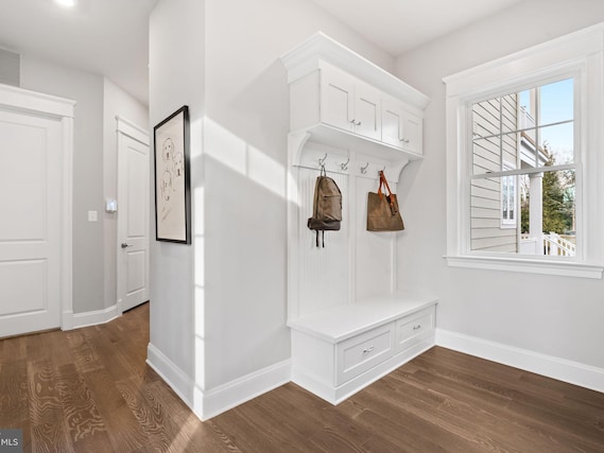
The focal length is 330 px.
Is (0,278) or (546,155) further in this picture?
(0,278)

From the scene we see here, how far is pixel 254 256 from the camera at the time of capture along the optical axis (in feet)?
6.96

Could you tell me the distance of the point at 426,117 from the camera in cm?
314

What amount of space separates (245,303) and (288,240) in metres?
0.52

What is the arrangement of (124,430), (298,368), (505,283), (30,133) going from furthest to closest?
(30,133)
(505,283)
(298,368)
(124,430)

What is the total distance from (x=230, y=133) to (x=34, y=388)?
2.14m

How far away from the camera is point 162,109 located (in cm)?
243

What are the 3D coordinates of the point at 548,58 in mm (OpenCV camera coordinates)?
(1790, -1223, 2475)

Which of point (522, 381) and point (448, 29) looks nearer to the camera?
point (522, 381)

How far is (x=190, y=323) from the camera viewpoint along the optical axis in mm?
2040

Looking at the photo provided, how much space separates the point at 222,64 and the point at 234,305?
58.3 inches

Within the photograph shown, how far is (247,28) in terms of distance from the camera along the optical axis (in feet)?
6.95

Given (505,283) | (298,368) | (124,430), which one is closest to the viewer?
(124,430)

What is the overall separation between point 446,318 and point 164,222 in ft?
8.38

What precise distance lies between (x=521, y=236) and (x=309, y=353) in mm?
1960

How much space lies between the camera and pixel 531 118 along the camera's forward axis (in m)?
2.69

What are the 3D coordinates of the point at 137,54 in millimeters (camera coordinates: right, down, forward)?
(-1664, -1733, 3245)

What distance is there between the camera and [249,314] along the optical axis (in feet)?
6.89

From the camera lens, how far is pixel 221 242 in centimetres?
197

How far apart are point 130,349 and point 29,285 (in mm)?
1389

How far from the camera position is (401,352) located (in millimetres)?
2619

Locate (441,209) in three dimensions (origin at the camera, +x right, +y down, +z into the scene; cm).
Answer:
(126, -15, 304)
